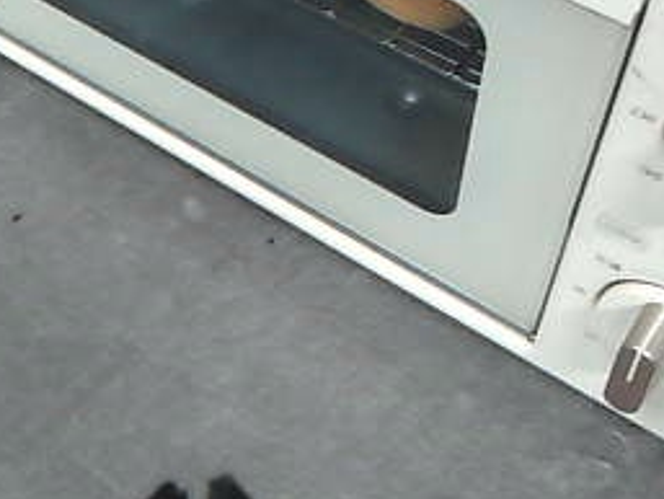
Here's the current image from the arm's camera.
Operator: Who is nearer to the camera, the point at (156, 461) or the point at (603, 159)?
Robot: The point at (603, 159).
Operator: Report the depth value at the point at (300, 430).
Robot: 39.2 cm.
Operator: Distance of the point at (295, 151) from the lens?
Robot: 38.6 cm.
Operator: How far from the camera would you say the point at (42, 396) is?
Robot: 39.4 cm.
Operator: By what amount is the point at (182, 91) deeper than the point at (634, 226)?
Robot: 10.0 cm.
